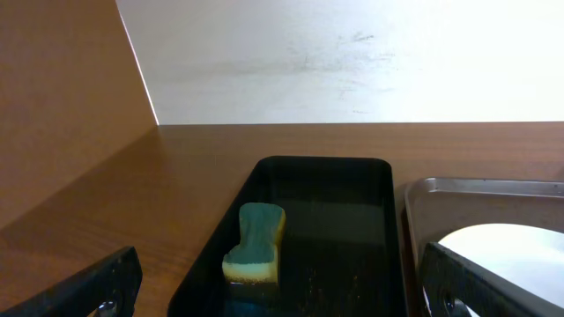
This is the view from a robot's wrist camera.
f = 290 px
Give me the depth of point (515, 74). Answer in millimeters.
490 mm
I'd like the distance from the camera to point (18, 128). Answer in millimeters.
443 mm
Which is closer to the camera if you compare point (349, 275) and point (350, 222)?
point (349, 275)
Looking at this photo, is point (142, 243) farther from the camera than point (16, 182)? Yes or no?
no
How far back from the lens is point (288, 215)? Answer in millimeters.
375 mm
